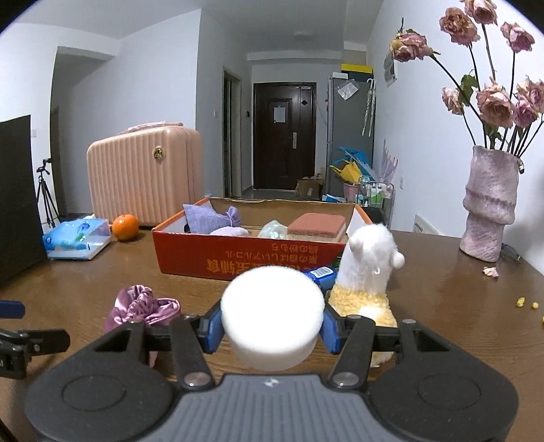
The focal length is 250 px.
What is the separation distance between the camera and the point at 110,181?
518 millimetres

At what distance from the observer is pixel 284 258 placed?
1.069 feet

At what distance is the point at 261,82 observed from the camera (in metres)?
4.07

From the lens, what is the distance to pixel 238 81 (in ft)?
11.46

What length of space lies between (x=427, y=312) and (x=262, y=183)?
4.81 m

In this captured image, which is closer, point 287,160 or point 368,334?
point 368,334

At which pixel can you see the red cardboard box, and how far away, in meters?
[244, 254], 0.332 meters

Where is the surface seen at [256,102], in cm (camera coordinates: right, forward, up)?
(-31.6, 426.4, 272.7)

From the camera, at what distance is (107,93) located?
2.42m

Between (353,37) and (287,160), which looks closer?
(353,37)

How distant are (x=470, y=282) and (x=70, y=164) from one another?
465.9cm

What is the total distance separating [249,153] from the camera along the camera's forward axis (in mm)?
4511

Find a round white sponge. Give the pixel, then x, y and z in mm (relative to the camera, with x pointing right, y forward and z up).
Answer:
[272,306], at (0, 111, -27)

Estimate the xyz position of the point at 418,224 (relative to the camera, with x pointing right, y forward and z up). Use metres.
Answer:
(0.836, 1.285, 0.119)

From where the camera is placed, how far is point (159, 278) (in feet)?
1.17

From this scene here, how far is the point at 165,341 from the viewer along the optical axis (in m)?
0.09

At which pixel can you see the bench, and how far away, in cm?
(442,306), 28.6 cm

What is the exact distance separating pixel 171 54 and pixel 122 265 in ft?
9.87

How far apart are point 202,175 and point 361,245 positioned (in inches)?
19.97
